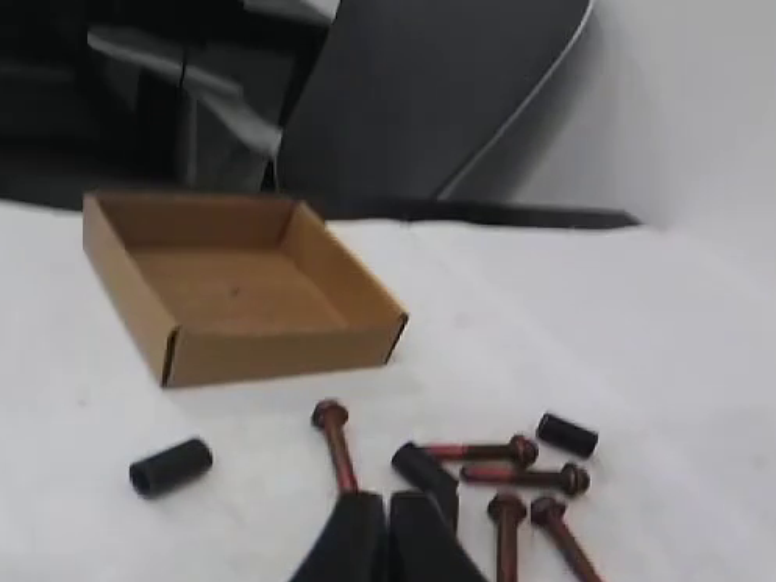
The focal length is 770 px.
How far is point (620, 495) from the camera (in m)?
0.451
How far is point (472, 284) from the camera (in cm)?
63.7
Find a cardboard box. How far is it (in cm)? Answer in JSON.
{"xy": [230, 289], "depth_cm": 51.0}
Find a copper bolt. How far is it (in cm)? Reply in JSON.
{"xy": [508, 511], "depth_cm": 39.0}
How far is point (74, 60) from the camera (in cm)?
271.9
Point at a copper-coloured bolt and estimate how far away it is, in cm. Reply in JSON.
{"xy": [519, 451], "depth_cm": 43.7}
